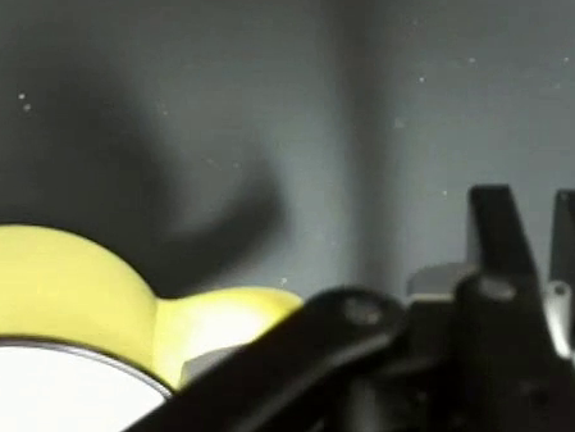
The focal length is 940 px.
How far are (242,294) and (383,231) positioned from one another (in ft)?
0.15

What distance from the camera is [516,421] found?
0.09 meters

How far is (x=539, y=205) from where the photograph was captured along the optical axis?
0.30 m

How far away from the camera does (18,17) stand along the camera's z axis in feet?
0.80

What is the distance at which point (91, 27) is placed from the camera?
0.812 ft

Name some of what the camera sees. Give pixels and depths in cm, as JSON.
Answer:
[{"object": "mug", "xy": [13, 281], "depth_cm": 22.3}]

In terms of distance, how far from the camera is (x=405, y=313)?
122 millimetres

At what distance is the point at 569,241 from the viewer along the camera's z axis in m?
0.16

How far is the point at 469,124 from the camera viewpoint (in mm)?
281

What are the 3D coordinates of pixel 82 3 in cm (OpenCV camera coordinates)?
(-5.3, -5.5, 24.5)

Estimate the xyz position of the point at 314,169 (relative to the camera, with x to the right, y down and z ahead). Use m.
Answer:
(0.008, -0.014, 0.274)

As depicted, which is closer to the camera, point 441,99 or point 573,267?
point 573,267

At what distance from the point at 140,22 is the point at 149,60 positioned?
1.0 cm

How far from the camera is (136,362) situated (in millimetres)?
209

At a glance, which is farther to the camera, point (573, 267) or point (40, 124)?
point (40, 124)

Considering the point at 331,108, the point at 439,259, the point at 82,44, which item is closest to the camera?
the point at 82,44

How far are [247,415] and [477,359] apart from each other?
2.6cm
